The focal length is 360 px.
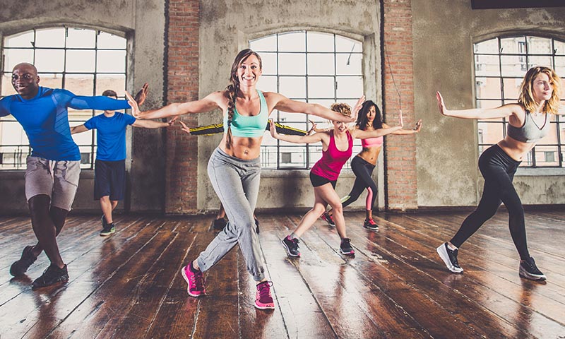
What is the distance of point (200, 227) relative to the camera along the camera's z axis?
4.75 meters

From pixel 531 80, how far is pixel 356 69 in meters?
4.54

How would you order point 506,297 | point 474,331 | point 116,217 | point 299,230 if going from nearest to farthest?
point 474,331 < point 506,297 < point 299,230 < point 116,217

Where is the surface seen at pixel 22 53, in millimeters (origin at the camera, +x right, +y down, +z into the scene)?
(-4652, -2077, 6434)

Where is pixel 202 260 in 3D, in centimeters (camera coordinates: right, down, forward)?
(-48, 54, 214)

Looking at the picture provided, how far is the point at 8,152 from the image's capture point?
6285 millimetres

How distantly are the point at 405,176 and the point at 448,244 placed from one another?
3730 millimetres

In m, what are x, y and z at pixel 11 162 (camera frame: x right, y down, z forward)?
(-4.71, -0.12, 6.25)

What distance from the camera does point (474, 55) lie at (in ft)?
22.9

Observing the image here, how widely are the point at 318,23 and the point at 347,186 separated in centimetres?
295

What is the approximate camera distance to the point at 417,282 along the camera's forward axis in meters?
2.36

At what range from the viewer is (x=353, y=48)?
685cm

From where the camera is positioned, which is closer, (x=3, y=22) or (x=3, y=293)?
(x=3, y=293)

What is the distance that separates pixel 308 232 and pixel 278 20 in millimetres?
3974

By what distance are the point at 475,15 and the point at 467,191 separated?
3.27m

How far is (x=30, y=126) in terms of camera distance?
8.04ft

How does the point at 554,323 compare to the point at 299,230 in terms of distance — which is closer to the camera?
the point at 554,323

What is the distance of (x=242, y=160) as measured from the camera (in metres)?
2.14

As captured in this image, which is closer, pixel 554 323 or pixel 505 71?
pixel 554 323

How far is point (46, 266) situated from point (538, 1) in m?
8.56

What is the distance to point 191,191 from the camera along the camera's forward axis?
598cm

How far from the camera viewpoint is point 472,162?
21.3 feet

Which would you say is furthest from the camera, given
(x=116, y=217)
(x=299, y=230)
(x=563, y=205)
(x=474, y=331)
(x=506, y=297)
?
(x=563, y=205)
